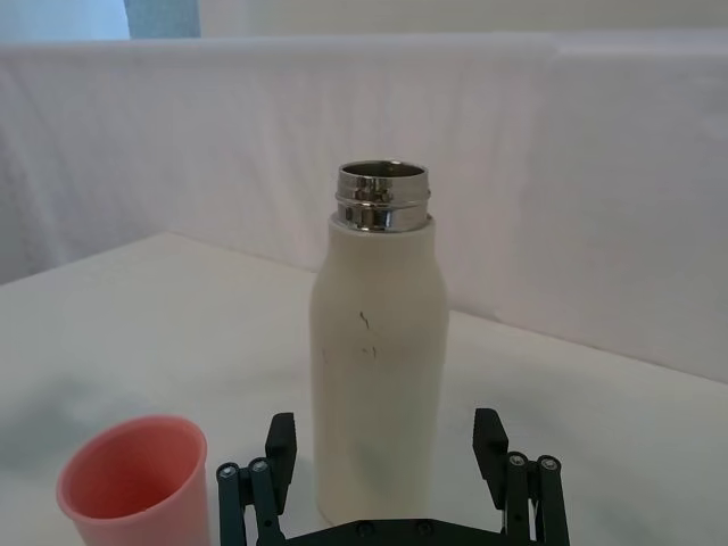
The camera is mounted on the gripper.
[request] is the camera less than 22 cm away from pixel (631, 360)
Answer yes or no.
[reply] No
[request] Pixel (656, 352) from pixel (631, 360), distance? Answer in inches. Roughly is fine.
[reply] I get 1 in.
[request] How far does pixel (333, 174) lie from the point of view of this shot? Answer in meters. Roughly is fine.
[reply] It's 0.55 m away.
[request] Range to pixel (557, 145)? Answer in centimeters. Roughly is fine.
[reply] 41 cm or so.
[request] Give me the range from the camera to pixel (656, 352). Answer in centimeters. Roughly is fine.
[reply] About 44 cm from the camera.
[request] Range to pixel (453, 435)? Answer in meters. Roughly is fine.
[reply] 0.36 m.
